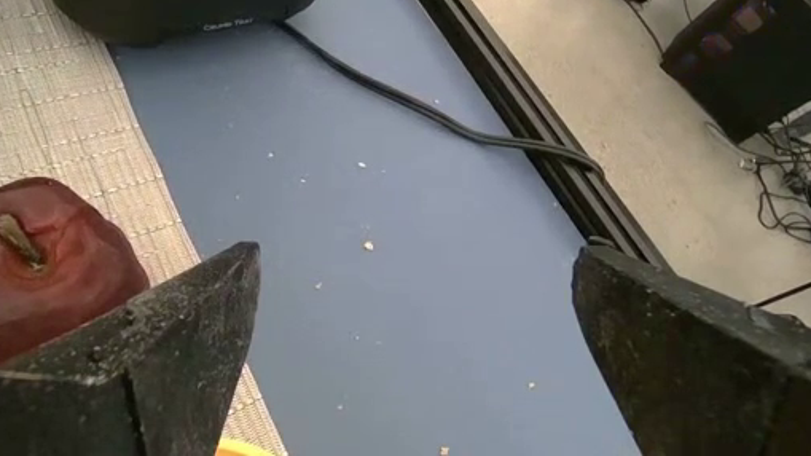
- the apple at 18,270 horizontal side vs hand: left
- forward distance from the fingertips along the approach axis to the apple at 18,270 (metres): 0.03
